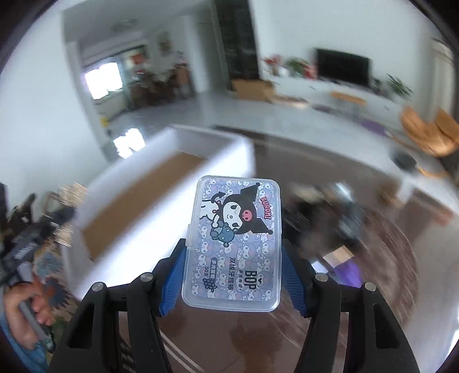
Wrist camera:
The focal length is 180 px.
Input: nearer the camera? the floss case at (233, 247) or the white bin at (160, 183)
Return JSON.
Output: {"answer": "floss case"}
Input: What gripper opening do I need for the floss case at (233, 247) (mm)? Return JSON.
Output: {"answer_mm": 61}
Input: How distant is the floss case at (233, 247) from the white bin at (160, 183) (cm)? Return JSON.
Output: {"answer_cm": 45.2}
